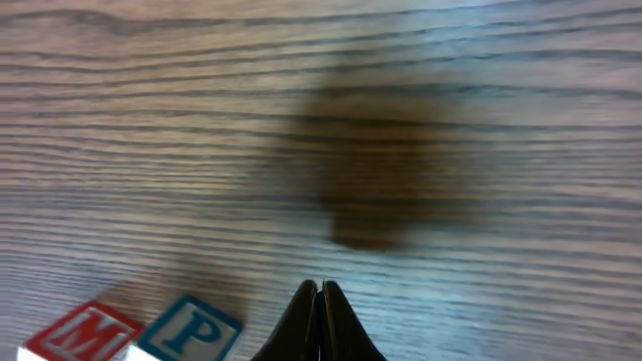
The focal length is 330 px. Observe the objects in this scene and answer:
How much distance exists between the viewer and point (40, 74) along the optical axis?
0.125 meters

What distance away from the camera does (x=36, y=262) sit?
0.489 feet

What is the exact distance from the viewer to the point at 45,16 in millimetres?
119

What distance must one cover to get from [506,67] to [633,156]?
0.042 metres

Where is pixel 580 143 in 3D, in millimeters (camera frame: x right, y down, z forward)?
(73, -10, 89)

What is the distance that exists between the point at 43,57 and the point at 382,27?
0.127 metres

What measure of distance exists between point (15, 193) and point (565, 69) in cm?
21.0

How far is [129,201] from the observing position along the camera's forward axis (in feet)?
0.423

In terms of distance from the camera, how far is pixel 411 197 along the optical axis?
103mm

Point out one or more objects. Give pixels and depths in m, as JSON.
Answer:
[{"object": "cube", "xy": [191, 329], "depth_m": 0.120}]

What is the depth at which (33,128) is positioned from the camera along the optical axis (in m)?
0.132

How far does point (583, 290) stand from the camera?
3.85 inches

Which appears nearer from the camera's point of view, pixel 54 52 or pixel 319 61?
pixel 319 61

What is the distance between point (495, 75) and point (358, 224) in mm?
60

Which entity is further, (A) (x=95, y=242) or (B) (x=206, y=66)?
(A) (x=95, y=242)

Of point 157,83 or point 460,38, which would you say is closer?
point 460,38

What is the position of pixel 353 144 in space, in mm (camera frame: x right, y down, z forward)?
(11, -11, 104)

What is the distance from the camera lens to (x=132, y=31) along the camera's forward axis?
0.112m
